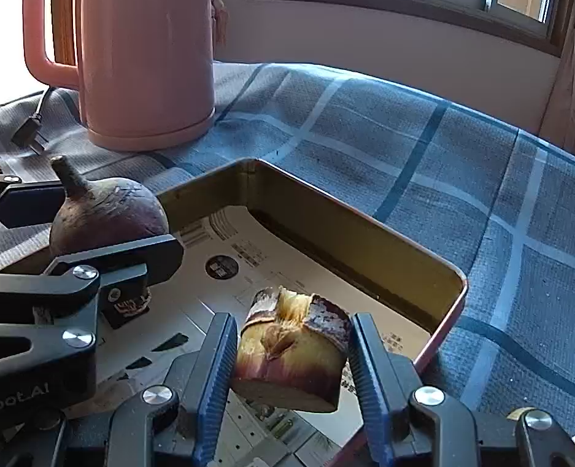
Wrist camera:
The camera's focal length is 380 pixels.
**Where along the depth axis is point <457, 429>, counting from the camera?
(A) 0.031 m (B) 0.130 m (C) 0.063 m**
C

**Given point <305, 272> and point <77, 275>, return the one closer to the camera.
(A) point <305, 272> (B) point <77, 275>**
B

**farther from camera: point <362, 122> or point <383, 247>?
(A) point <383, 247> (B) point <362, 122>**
B

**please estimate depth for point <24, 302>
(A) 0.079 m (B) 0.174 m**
A

